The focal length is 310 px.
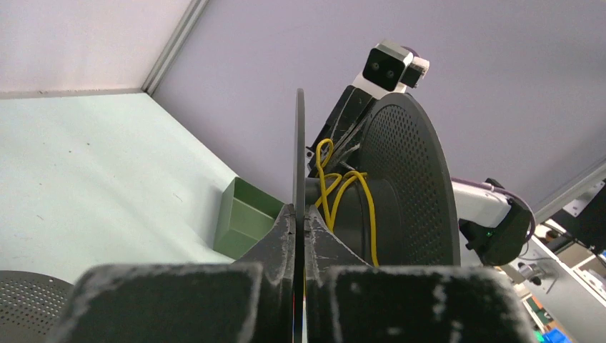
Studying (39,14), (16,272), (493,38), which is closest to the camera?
(16,272)

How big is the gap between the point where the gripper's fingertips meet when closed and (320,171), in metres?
0.112

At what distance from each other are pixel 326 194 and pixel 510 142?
0.748 meters

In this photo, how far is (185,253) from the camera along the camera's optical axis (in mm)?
551

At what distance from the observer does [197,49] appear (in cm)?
86.1

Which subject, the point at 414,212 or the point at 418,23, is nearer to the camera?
the point at 414,212

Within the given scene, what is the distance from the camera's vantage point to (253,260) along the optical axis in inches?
3.14

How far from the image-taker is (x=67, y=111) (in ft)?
2.008

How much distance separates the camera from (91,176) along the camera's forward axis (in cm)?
53.5

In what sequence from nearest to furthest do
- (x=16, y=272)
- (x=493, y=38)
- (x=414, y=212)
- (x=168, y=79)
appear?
(x=414, y=212)
(x=16, y=272)
(x=493, y=38)
(x=168, y=79)

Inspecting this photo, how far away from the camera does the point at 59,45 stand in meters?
0.582

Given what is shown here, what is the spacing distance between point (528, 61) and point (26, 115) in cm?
104.5

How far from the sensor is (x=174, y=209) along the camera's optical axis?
24.08 inches

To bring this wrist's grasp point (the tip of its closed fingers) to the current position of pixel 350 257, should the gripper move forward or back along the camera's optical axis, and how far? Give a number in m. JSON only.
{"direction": "back", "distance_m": 0.064}

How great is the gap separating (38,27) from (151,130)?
0.921ft

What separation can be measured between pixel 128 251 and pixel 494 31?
884 mm

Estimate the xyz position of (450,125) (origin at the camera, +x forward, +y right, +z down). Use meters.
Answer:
(0.790, 0.375, -0.120)

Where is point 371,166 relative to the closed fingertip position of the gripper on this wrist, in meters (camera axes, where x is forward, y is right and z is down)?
(0.066, 0.048, -0.023)

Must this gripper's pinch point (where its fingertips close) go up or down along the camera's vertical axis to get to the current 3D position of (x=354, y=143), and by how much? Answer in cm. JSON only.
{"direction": "up", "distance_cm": 4.6}

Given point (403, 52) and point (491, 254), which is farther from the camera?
point (491, 254)

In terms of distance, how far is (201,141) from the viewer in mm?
934

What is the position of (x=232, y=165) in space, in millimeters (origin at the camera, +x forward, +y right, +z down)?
(940, -222, -20)

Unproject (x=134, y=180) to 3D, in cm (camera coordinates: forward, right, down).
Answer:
(59.7, -33.3, 1.7)

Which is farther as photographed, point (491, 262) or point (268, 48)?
point (268, 48)

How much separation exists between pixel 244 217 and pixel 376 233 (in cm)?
59.4

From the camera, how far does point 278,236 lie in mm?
98

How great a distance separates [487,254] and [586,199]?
55.9 cm
